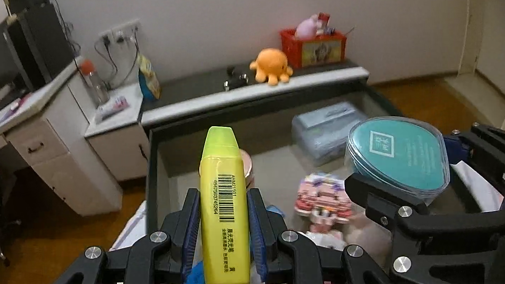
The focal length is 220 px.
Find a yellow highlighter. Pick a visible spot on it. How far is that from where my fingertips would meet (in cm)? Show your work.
Where the fingertips would meet: at (220, 195), depth ≈ 13.1 cm
Yellow highlighter: at (223, 189), depth ≈ 10.8 cm
Ahead = object depth − fingertip depth = 10.8 − 13.1 = -2.3 cm
Right of the fingertips ≈ 0.1 cm
Down from the fingertips ≈ -0.9 cm
Straight-line distance = √(ahead² + right² + down²) = √((-2.3)² + 0.1² + (-0.9)²) = 2.5 cm
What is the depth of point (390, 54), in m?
1.247
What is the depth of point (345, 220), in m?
0.133
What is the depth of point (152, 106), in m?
0.988
